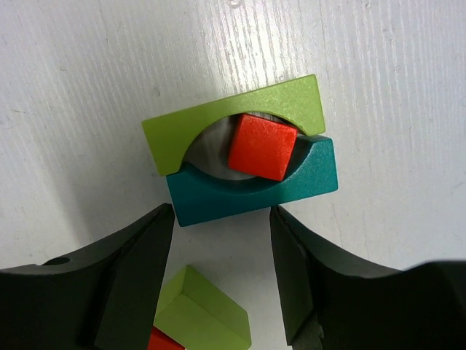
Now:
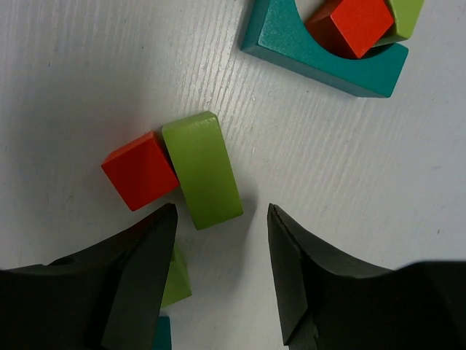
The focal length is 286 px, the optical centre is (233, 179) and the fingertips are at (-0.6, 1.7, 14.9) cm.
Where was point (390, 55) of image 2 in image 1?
[316, 155]
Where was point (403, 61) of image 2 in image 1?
[332, 153]
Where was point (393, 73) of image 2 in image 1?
[329, 169]
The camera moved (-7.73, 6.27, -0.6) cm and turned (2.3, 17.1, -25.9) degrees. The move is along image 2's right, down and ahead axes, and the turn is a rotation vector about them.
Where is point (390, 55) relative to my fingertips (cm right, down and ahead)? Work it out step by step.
Same point in image 1: (316, 155)
Lens distortion: small
Without the rotation = (316, 155) rotated by (-2.3, -17.1, 25.9) degrees = (231, 185)
Parallax in x = 231 − 390 = -159 px
Pixels from centre = 231 − 233 = -2 px
Depth = (focal length × move right − pixels from centre × move ahead) / parallax = (286 × (-7.73) − (-2) × (-0.6)) / (-159) = (-2210.78 − 1.2) / (-159) = -2211.98 / (-159) = 13.9 cm
Right of the camera ≈ 7.8 cm
Down from the camera ≈ -6.1 cm
From the fingertips = (right, down, depth) − fingertips = (7.8, -6.1, 13.9) − (-0.6, 1.7, 14.9) = (8.4, -7.8, -1.0) cm
Is that point where the fingertips would close? no
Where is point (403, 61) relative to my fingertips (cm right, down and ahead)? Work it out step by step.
Same point in image 1: (332, 153)
Lens distortion: small
Without the rotation = (332, 153) rotated by (-2.3, -17.1, 25.9) degrees = (244, 190)
Parallax in x = 244 − 403 = -159 px
Pixels from centre = 244 − 233 = 11 px
Depth = (focal length × move right − pixels from centre × move ahead) / parallax = (286 × (-7.73) − 11 × (-0.6)) / (-159) = (-2210.78 − (-6.6)) / (-159) = -2204.18 / (-159) = 13.9 cm
Right of the camera = (x − centre x) × depth / focal length = (403 − 233) × 13.9 / 286 = 8.3 cm
Down from the camera = (y − centre y) × depth / focal length = (61 − 179) × 13.9 / 286 = -5.7 cm
From the fingertips = (right, down, depth) − fingertips = (8.3, -5.7, 13.9) − (-0.6, 1.7, 14.9) = (8.9, -7.4, -1.0) cm
Is that point where the fingertips would close? no
